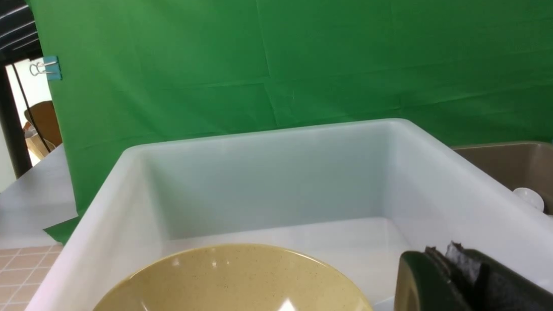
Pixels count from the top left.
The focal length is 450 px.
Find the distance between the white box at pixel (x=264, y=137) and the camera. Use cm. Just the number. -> 64.0
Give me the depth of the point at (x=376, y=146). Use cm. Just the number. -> 65.4
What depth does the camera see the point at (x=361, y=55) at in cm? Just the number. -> 65.8
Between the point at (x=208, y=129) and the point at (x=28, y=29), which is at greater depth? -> point at (x=28, y=29)
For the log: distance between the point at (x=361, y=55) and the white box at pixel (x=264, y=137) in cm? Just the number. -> 18.2
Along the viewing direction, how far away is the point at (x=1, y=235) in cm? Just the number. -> 74.4
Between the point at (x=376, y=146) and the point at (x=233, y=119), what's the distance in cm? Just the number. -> 21.2
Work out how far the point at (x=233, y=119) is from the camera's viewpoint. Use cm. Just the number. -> 67.9
